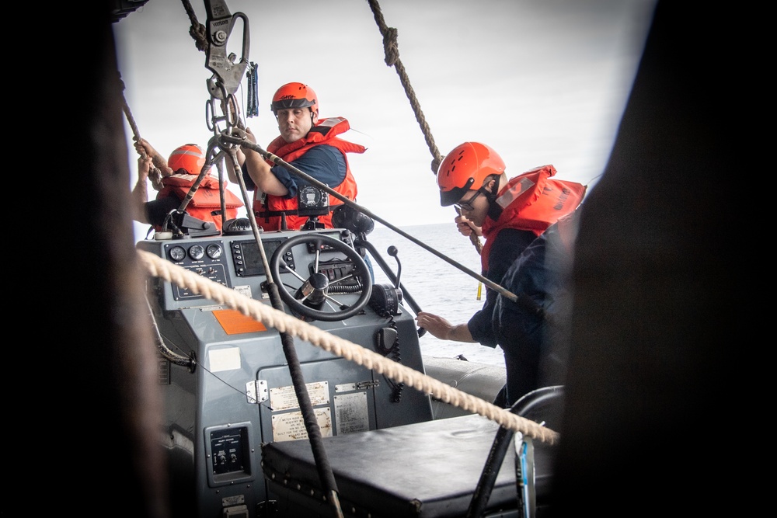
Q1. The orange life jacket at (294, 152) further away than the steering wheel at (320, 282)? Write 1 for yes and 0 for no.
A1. 1

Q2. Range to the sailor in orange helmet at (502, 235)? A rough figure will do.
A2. 397 cm

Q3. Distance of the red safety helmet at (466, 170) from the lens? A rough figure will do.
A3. 412 cm

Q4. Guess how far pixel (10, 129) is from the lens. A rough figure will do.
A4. 189 cm

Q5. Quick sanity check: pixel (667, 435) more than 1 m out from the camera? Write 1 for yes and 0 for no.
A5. 1

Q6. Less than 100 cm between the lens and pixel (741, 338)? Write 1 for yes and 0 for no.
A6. 0

